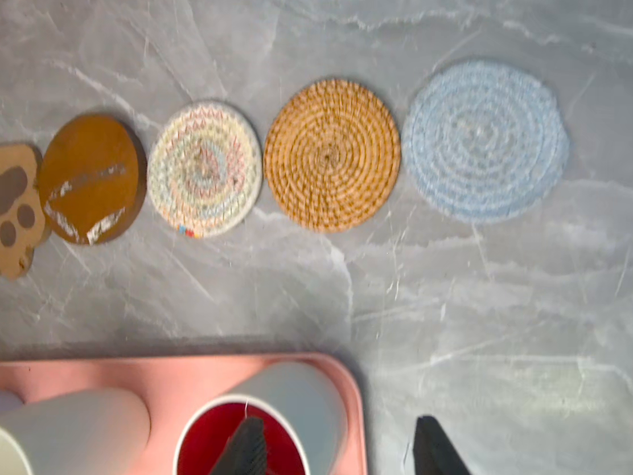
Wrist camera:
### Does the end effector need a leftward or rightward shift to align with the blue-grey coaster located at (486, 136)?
right

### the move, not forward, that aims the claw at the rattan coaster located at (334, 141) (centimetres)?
left 0.6, up 0.5

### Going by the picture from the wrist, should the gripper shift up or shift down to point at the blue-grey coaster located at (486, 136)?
up

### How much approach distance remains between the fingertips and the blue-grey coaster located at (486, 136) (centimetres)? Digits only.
19.4

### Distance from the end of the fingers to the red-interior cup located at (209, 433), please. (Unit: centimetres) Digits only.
17.4

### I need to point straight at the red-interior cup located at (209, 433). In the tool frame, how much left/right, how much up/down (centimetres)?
left 8.0, down 12.5

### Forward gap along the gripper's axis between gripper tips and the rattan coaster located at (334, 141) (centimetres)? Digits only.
22.1

